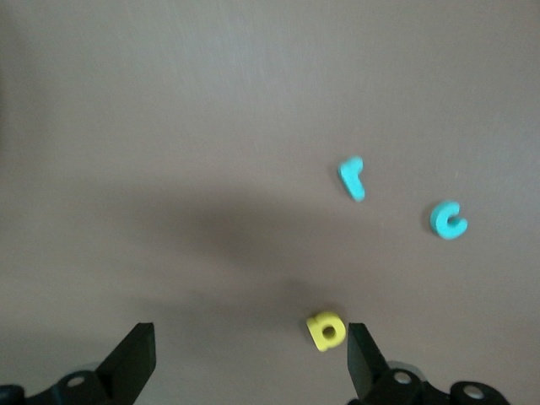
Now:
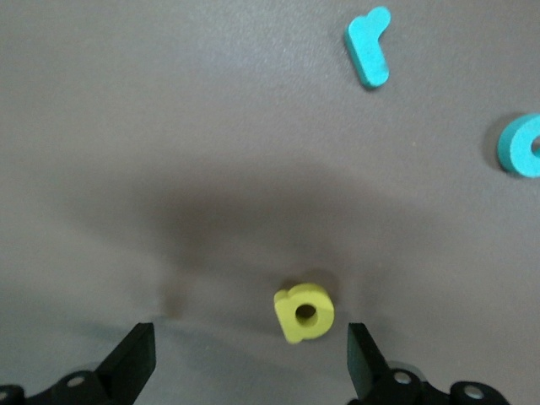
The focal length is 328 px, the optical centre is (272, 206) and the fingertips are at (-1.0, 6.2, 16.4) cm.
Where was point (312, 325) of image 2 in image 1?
[333, 338]
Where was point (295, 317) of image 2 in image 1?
[322, 334]
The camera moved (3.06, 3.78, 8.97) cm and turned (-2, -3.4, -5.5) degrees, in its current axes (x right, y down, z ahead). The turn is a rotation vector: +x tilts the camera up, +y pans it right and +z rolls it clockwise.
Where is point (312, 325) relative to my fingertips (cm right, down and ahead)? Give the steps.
In image 1: (333, 338)
Lens distortion: small
Corrected for the turn = (333, 338) rotated by (2, 3.4, 5.5) degrees = (340, 332)
Disparity in x = 340 - 312 = 28 px
Pixels from centre = 340 - 272 = 68 px
Depth = (focal length * move right - pixels from centre * move ahead) / disparity = (328 * 3.06 - 68 * 8.97) / 28 = (1003.68 - 609.96) / 28 = 393.72 / 28 = 14.1 cm
Right of the camera = (x - centre x) * depth / focal length = (312 - 272) * 14.1 / 328 = 1.7 cm
Down from the camera = (y - centre y) * depth / focal length = (325 - 206) * 14.1 / 328 = 5.1 cm
Offset = (right, down, depth) - fingertips = (1.7, 5.1, 14.1) - (-1.0, 6.2, 16.4) = (2.7, -1.1, -2.3) cm
Between the fingers? maybe
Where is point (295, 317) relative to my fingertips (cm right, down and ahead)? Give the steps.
In image 1: (322, 334)
Lens distortion: small
Corrected for the turn = (322, 334) rotated by (2, 3.4, 5.5) degrees = (329, 327)
Disparity in x = 329 - 295 = 34 px
Pixels from centre = 329 - 272 = 57 px
Depth = (focal length * move right - pixels from centre * move ahead) / disparity = (328 * 3.06 - 57 * 8.97) / 34 = (1003.68 - 511.29) / 34 = 492.39 / 34 = 14.5 cm
Right of the camera = (x - centre x) * depth / focal length = (295 - 272) * 14.5 / 328 = 1.0 cm
Down from the camera = (y - centre y) * depth / focal length = (317 - 206) * 14.5 / 328 = 4.9 cm
Offset = (right, down, depth) - fingertips = (1.0, 4.9, 14.5) - (-1.0, 6.2, 16.4) = (2.0, -1.3, -1.9) cm
Between the fingers? maybe
